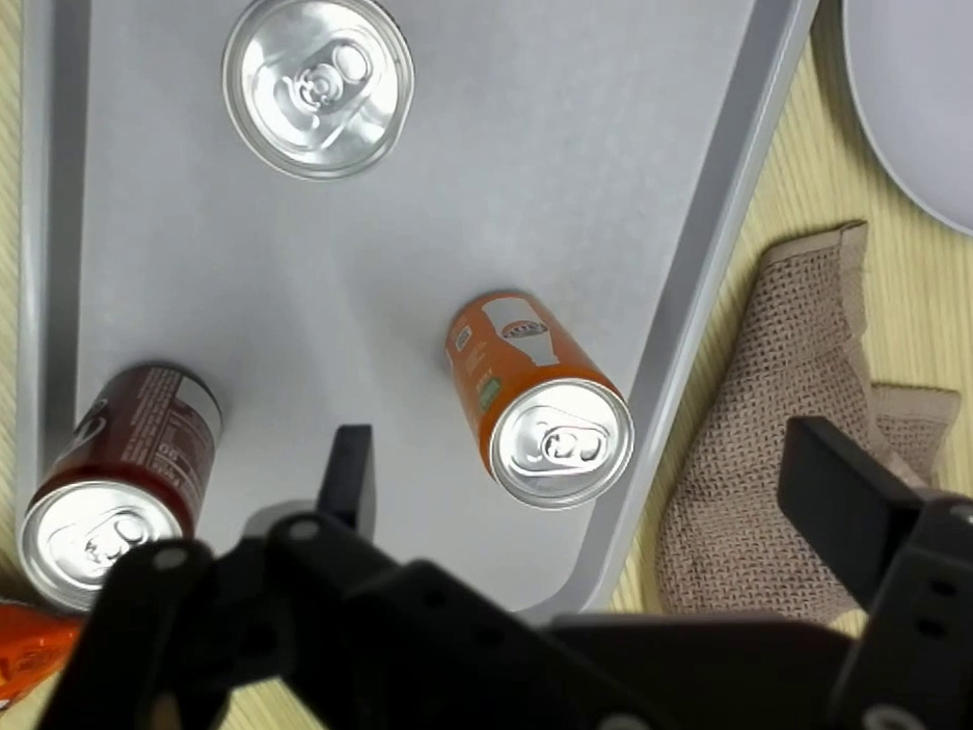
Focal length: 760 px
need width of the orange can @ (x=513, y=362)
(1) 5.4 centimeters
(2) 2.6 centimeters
(1)
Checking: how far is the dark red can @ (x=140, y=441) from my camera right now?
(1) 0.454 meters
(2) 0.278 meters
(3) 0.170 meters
(2)
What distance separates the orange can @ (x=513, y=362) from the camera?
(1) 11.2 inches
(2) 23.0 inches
(1)
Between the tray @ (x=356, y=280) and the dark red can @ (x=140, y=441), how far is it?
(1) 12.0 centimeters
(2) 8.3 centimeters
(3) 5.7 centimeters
(1)
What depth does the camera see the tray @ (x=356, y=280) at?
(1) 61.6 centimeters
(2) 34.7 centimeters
(2)
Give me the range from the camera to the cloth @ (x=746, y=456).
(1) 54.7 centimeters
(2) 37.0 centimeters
(2)
